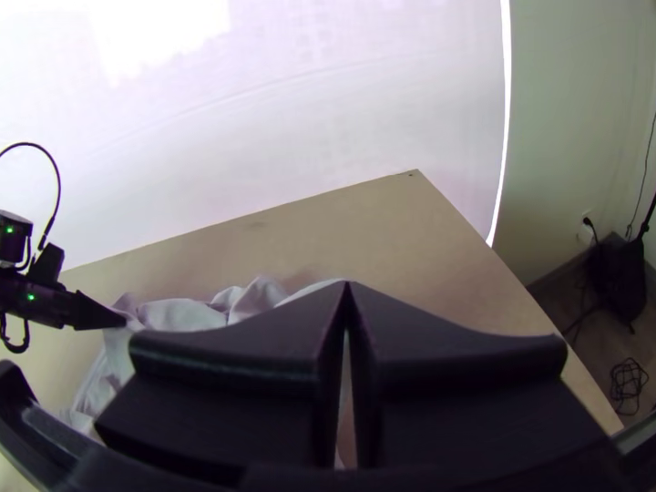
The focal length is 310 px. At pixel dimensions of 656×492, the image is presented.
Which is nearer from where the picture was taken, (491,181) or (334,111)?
(334,111)

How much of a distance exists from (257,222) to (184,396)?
0.505m

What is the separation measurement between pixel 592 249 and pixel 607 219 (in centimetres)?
17.5

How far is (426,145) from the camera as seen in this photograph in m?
0.586

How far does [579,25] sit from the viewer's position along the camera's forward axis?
44.6 centimetres

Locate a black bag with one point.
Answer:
(618, 283)

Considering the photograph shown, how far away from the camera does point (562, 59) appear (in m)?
0.505

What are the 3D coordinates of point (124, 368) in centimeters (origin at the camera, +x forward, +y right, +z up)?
(31.1, -25.5, -16.2)

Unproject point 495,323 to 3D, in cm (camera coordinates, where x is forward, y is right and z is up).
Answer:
(30.1, 18.0, -9.0)

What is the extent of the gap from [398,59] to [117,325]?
0.603 metres

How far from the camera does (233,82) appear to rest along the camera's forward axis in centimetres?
43.6

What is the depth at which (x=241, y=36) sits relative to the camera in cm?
39.3

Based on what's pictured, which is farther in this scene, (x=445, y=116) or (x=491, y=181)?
(x=491, y=181)

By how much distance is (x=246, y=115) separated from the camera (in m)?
0.474

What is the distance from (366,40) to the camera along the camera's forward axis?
0.437 metres

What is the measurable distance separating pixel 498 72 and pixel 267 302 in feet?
2.054

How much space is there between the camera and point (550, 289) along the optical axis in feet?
3.852

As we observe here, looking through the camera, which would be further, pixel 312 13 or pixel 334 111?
pixel 334 111
